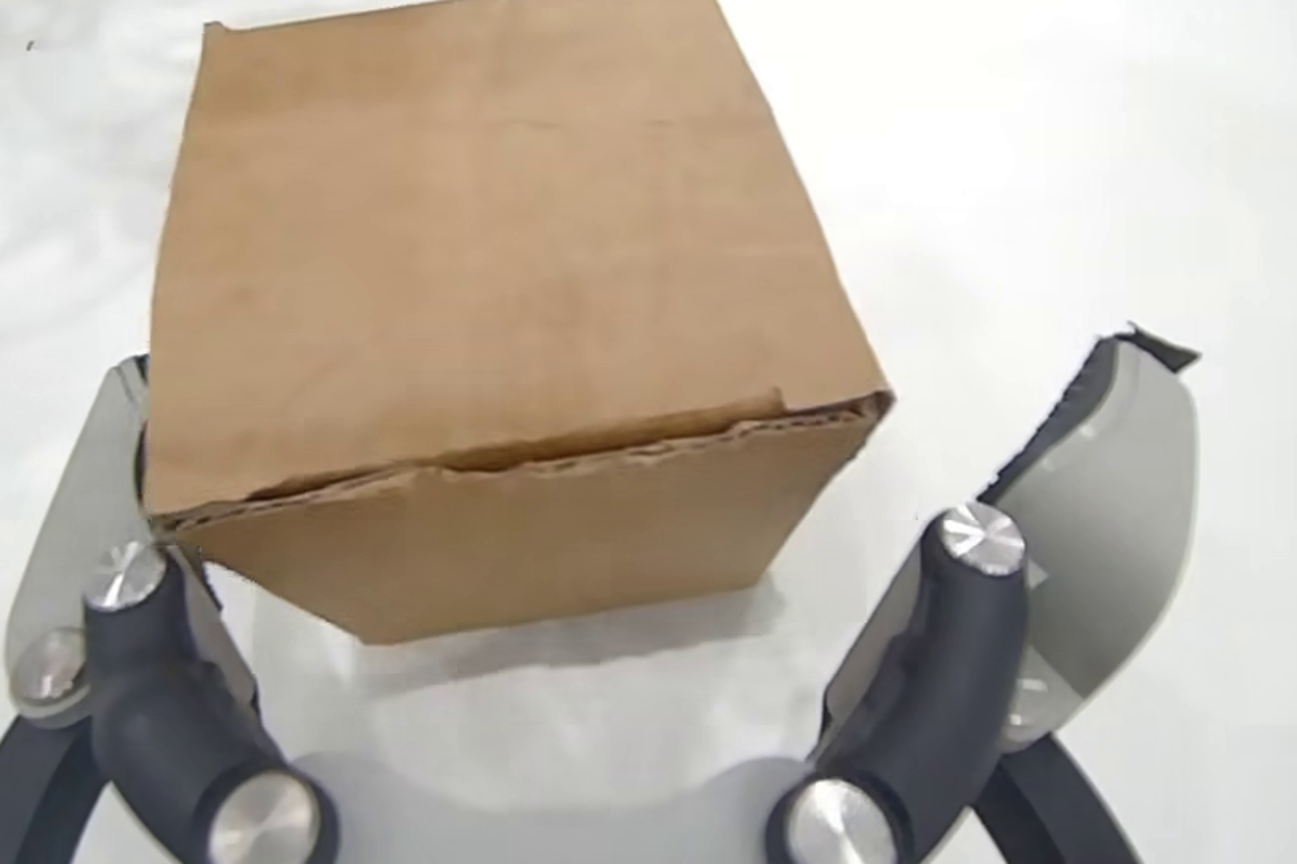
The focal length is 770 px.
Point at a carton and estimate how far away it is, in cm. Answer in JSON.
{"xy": [499, 266], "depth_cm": 9.6}
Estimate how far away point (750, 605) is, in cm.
15.8
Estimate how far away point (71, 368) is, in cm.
19.4
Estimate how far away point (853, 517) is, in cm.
16.5
